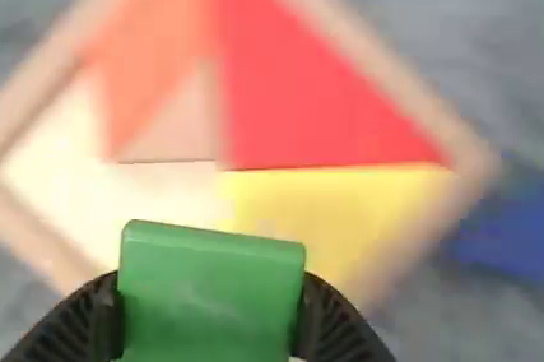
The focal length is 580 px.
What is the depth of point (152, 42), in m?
0.167
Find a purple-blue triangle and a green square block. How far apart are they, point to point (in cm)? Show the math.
Purple-blue triangle: pixel (536, 233), depth ≈ 18.0 cm
Green square block: pixel (210, 297), depth ≈ 11.5 cm
Offset in the image plane ≈ 10.1 cm
Depth offset = 18.0 - 11.5 = 6.5 cm
Straight-line distance = sqrt(offset in the image plane^2 + depth offset^2) = sqrt(10.1^2 + 6.5^2) = 12.0 cm
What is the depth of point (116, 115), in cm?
16.9
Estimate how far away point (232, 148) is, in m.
0.170
